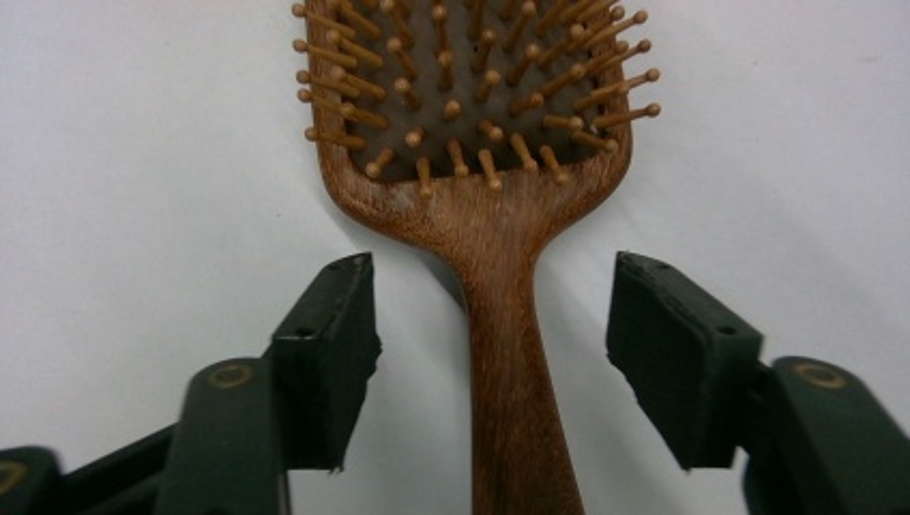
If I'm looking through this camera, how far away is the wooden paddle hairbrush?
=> 11.6 cm.
